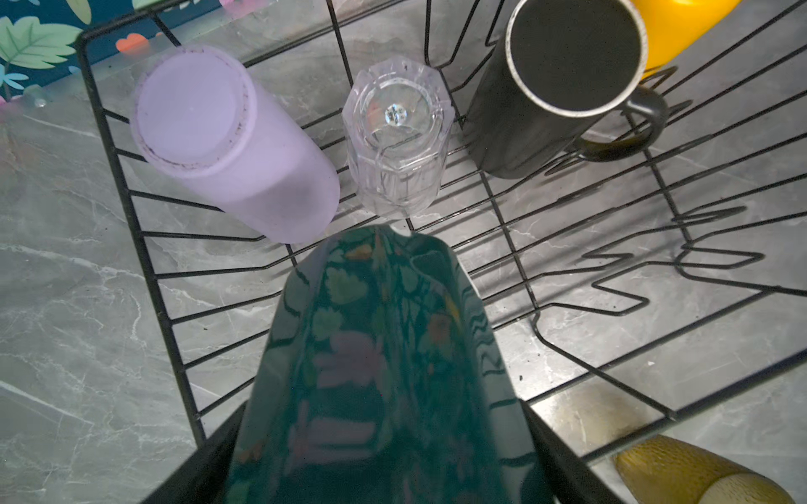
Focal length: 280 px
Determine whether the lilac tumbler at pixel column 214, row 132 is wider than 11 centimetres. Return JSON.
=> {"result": false}
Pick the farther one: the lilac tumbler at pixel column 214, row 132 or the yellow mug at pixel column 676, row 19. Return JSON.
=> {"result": "yellow mug"}
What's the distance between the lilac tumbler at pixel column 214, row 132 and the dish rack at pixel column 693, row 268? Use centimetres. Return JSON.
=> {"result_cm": 40.3}
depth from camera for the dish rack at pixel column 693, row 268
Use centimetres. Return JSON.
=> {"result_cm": 27.0}
